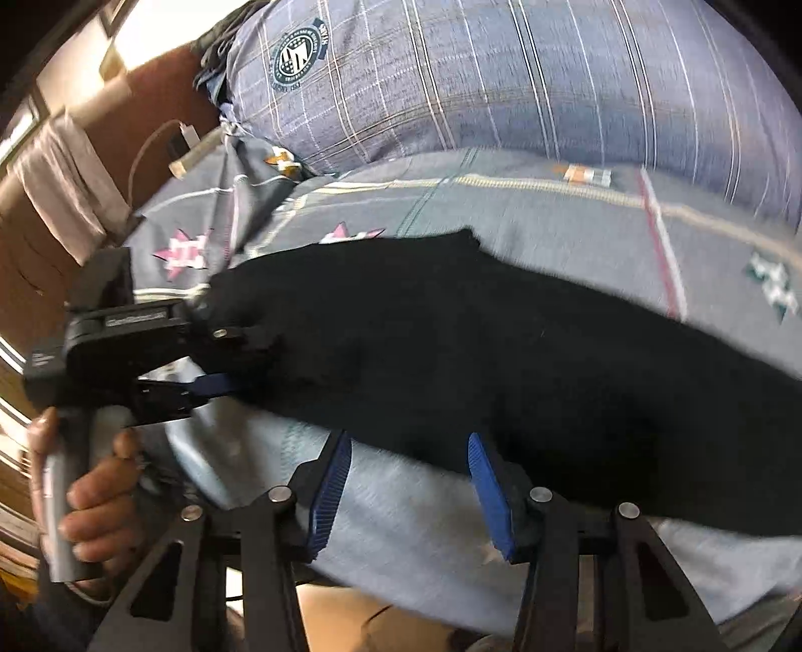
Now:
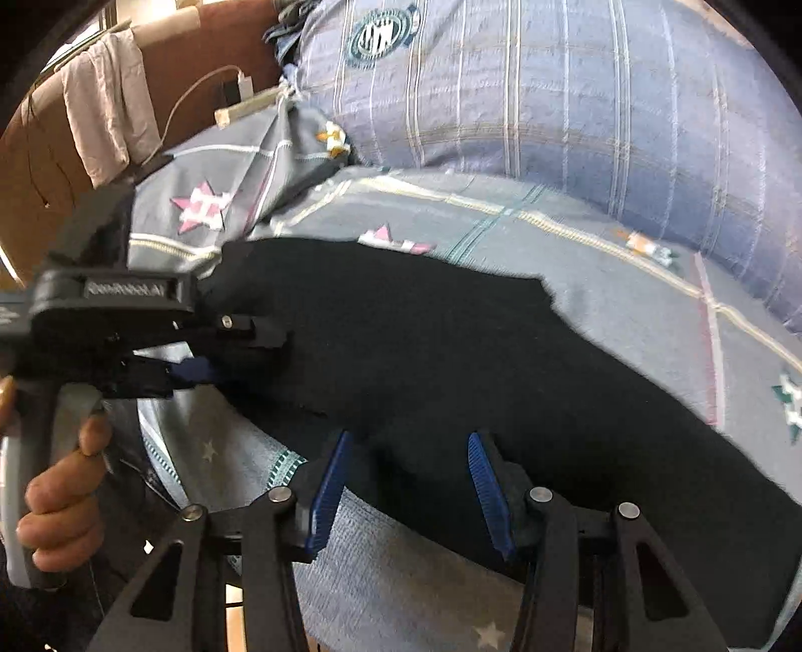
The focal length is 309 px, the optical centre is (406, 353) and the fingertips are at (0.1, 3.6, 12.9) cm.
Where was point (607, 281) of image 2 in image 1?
[545, 215]
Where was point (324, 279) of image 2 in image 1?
[296, 281]
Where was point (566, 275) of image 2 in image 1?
[504, 220]
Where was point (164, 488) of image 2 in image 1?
[201, 491]
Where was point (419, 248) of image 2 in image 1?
[371, 234]
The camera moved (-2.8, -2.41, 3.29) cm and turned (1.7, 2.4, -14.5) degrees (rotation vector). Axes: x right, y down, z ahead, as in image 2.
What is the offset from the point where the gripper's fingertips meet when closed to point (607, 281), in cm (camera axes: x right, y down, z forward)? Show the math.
Match in image 1: (545, 215)
Lens distortion: too large to triangulate
Depth by eye ≈ 21.3 cm
Right of the camera ≈ 16.8 cm
Down from the camera ≈ -6.0 cm
From the fingertips = (right, down, depth) − fingertips = (16.8, -6.0, 21.3) − (0.1, 3.6, 12.9) = (16.7, -9.6, 8.4) cm
Is that point where the fingertips would close? no
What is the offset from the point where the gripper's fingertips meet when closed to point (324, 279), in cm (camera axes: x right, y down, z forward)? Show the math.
Match in image 1: (296, 281)
Lens distortion: too large to triangulate
Depth by eye ≈ 21.6 cm
Right of the camera ≈ -6.0 cm
Down from the camera ≈ -5.4 cm
From the fingertips = (right, down, depth) − fingertips = (-6.0, -5.4, 21.6) − (0.1, 3.6, 12.9) = (-6.1, -9.0, 8.7) cm
Is that point where the fingertips would close? no
